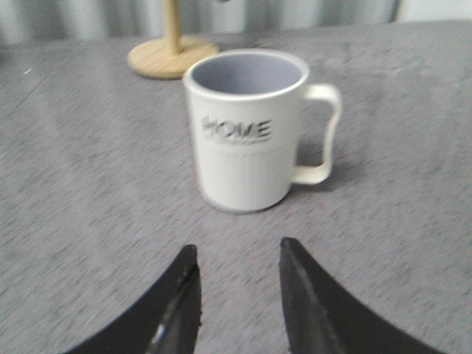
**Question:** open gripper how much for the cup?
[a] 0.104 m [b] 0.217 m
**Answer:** [a] 0.104 m

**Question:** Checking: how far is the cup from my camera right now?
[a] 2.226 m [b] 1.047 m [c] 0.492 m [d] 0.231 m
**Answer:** [d] 0.231 m

